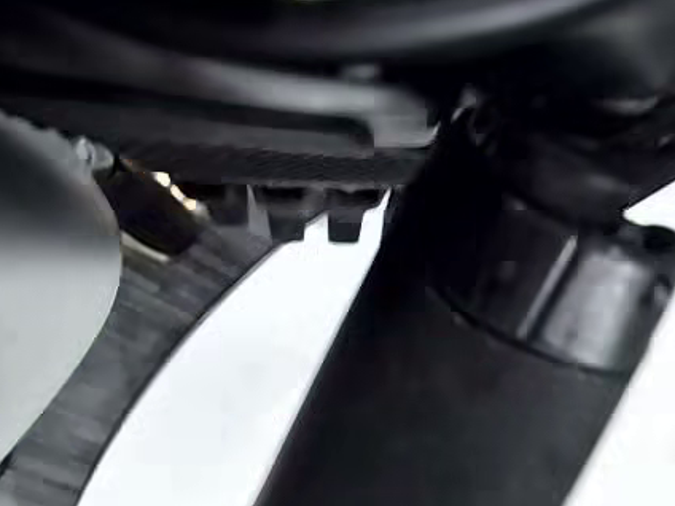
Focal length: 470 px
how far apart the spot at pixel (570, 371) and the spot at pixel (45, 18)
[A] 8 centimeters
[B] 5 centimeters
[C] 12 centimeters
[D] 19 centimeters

A

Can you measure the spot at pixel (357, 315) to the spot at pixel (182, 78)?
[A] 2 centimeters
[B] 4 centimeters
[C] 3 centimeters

B

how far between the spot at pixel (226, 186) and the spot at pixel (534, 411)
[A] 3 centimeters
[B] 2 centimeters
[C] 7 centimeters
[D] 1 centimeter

C

